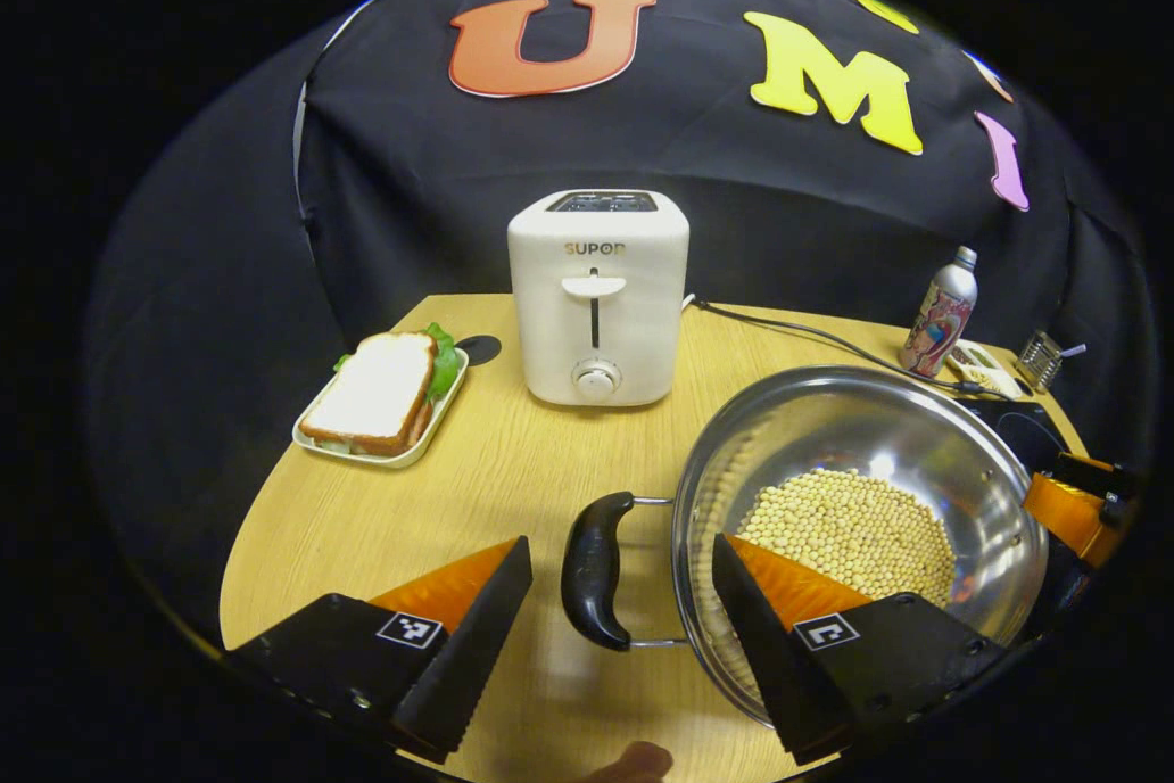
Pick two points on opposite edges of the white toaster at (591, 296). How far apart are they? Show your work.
True span ≈ 10.5 cm
Edge pixels: (514, 295), (681, 299)
Span in pixels = sqrt((681 - 514)^2 + (299 - 295)^2) = 167 px
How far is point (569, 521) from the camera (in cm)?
19.9
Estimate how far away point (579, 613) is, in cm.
10.8
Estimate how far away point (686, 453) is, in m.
0.250
